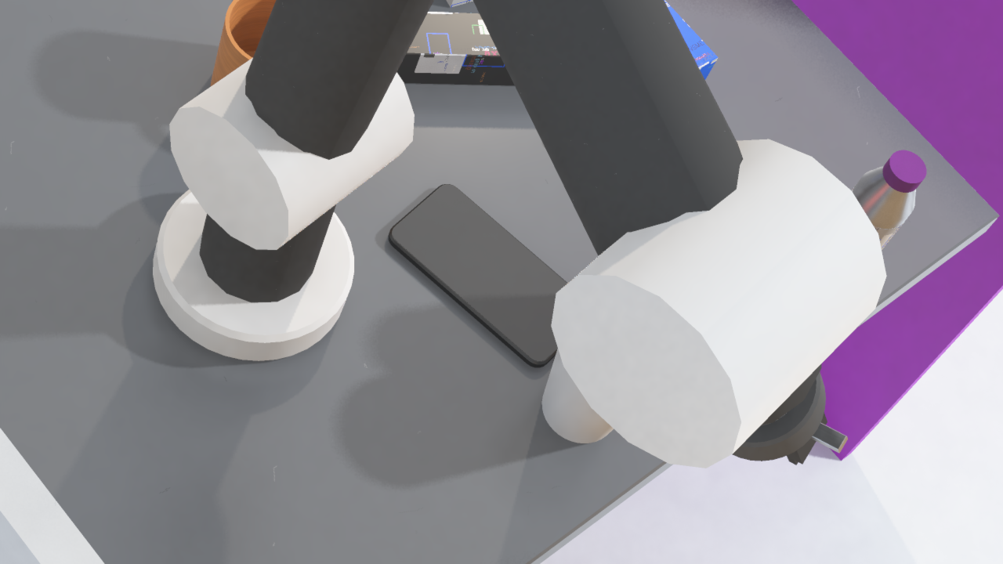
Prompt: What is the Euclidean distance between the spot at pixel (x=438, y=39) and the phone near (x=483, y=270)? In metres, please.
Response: 0.19 m

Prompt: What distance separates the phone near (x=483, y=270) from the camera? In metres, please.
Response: 1.51 m

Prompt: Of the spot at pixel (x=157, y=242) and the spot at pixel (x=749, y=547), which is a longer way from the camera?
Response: The spot at pixel (x=749, y=547)

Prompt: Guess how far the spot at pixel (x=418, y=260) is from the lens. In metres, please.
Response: 1.50 m

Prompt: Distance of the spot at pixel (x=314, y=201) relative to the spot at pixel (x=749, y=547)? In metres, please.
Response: 1.20 m

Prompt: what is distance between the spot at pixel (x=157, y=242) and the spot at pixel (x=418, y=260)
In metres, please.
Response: 0.20 m

